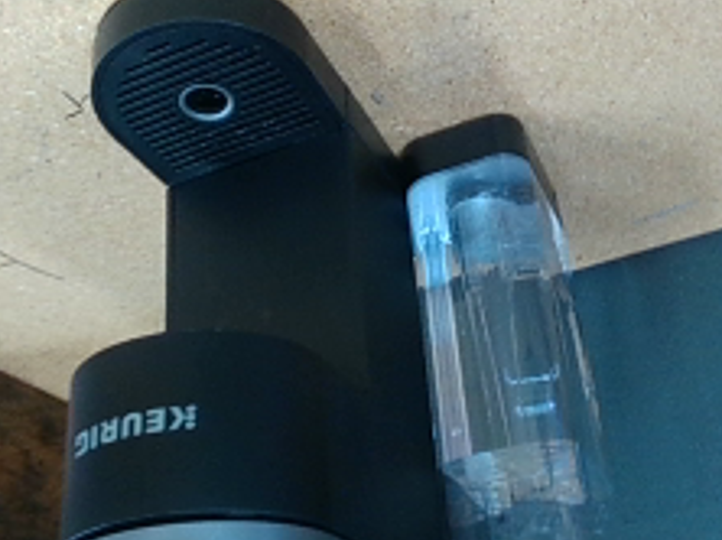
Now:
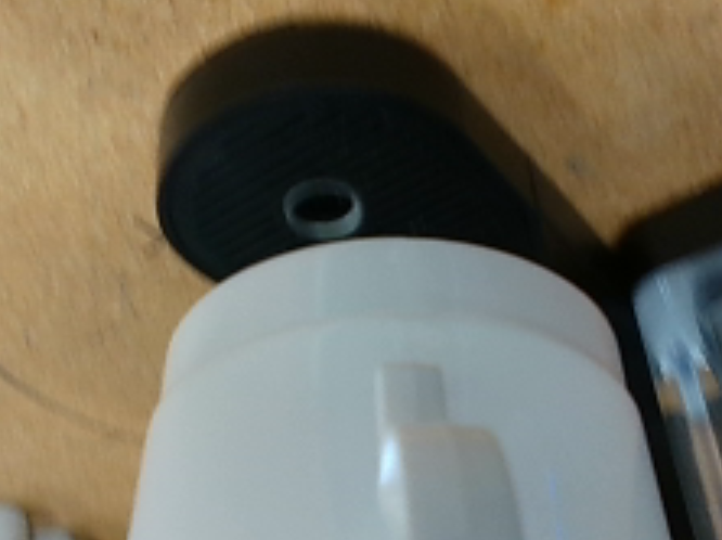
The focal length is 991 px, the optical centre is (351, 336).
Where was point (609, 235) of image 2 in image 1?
[396, 149]
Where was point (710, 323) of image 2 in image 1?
[453, 217]
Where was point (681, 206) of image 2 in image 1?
[444, 136]
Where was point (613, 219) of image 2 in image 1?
[399, 138]
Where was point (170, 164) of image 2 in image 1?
[107, 60]
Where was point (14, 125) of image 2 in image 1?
out of view
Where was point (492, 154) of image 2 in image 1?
[323, 84]
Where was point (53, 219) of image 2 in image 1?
[4, 85]
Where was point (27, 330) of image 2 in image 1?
out of view
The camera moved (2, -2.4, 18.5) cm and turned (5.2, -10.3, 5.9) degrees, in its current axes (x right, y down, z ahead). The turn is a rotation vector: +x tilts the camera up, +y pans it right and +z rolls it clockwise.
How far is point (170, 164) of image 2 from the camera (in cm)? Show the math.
Same point in image 1: (107, 60)
Lens distortion: small
Corrected for the turn = (107, 60) rotated by (-5.2, 10.3, -5.9) degrees = (272, 177)
Shift in x = 272 - 170 = 102 px
Pixels from centre = 272 - 351 = -79 px
Depth = (focal length · move right - pixels from centre · move ahead) / shift = (991 · 2 - (-79) · 18.5) / 102 = (1982 - (-1461.5)) / 102 = 3443.5 / 102 = 33.8 cm
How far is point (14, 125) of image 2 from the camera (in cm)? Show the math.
Same point in image 1: out of view, so can't triangulate
Estimated depth ≈ 35.2 cm
